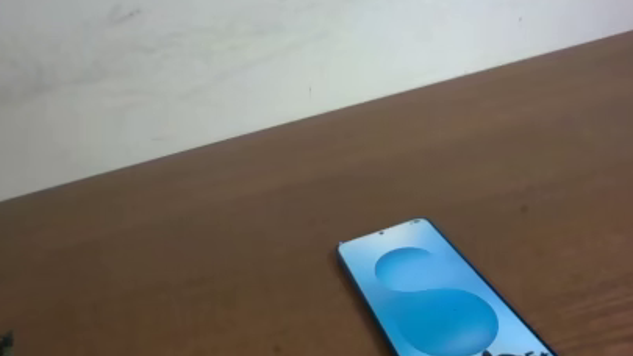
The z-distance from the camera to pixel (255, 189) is 0.507 meters.
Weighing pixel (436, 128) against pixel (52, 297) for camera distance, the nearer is pixel (52, 297).
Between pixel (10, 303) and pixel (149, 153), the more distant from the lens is pixel (149, 153).
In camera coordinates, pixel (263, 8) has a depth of 0.573 meters.
